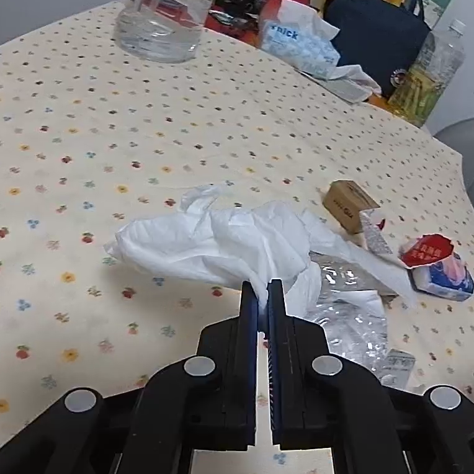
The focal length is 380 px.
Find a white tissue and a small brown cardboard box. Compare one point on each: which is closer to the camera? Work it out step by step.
White tissue: at (263, 244), depth ≈ 13.5 cm
Small brown cardboard box: at (345, 200), depth ≈ 33.6 cm
Comparison: 13.5 < 33.6
Answer: white tissue
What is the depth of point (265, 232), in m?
0.141
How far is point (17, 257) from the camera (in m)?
0.191
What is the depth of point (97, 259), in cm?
21.6
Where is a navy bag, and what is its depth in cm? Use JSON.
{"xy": [380, 37], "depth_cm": 68.9}
